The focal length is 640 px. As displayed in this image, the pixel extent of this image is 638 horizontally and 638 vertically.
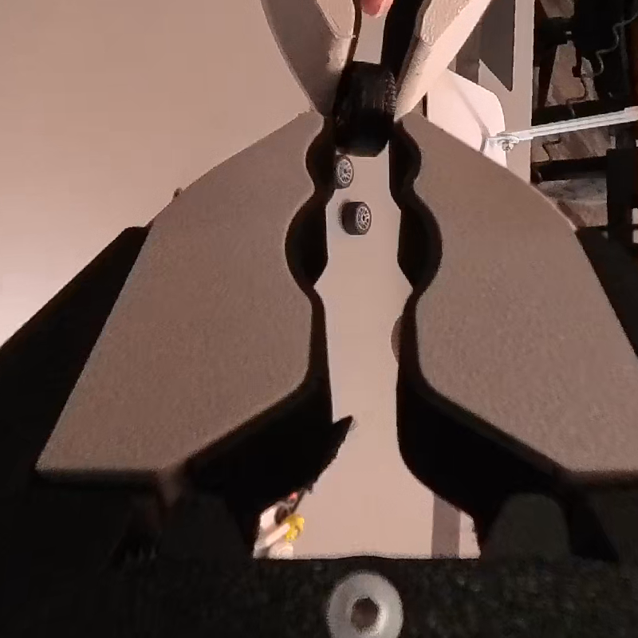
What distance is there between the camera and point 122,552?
6.6 centimetres

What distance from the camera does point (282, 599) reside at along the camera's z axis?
0.057m

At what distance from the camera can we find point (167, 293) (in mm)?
87

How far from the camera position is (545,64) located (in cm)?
243.7

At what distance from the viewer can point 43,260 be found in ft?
0.805

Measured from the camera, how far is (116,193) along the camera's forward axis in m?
0.266

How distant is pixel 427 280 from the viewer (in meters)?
0.087

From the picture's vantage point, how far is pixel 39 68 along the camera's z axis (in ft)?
0.764

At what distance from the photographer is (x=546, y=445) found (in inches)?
2.74
